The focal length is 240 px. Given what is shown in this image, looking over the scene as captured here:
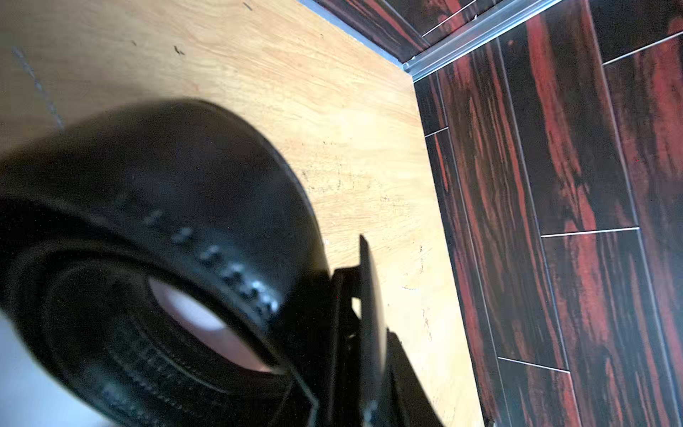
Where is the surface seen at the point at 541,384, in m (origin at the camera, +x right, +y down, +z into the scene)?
(0.363, 0.294, 0.436)

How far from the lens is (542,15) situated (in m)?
0.375

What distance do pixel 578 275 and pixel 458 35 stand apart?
0.433 m

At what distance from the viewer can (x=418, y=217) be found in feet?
1.364

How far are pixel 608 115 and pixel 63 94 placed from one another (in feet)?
1.880

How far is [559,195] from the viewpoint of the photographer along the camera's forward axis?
388 mm

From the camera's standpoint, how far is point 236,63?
0.193 meters

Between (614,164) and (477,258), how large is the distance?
0.236 meters

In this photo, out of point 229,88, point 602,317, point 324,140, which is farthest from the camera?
point 602,317

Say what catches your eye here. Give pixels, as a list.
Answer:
- belt (155, 207)

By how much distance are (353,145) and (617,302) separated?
457mm

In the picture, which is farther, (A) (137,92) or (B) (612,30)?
(B) (612,30)

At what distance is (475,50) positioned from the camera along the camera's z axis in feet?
1.429

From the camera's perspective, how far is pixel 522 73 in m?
0.399

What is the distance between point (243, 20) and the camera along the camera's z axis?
0.204 m

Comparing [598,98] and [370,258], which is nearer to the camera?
[370,258]

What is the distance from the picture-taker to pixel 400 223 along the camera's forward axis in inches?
14.32

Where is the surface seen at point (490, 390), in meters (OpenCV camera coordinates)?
(0.306, 0.344, 0.493)
